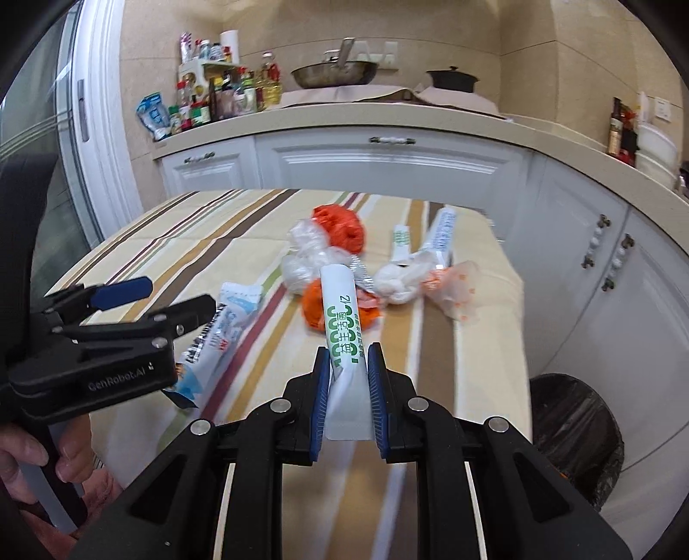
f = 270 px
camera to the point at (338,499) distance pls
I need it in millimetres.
~112 millimetres.
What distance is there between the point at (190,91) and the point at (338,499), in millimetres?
~1121 millimetres.
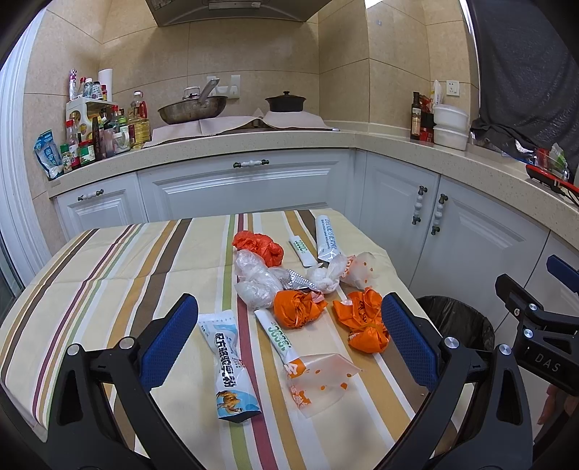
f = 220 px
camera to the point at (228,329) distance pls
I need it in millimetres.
~211 millimetres.
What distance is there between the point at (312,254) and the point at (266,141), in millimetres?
~467 millimetres.
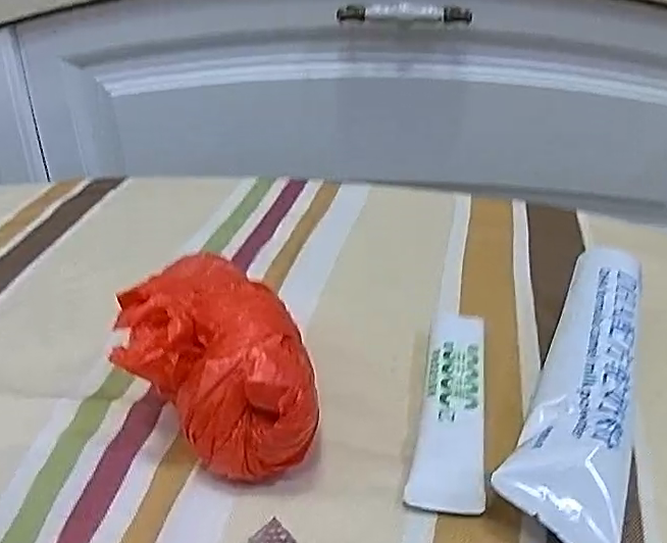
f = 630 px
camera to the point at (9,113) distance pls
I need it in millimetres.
~602 millimetres.
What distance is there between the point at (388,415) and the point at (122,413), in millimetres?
~92 millimetres.
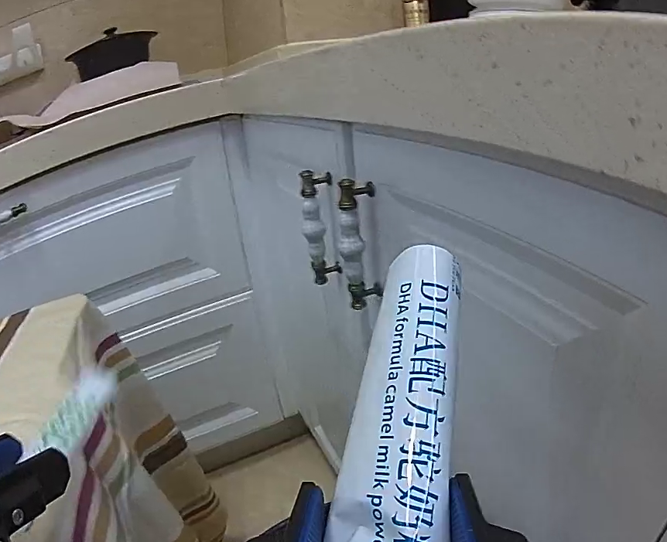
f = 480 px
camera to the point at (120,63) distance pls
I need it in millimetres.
~835 millimetres.
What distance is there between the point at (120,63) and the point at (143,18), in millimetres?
~353 millimetres.
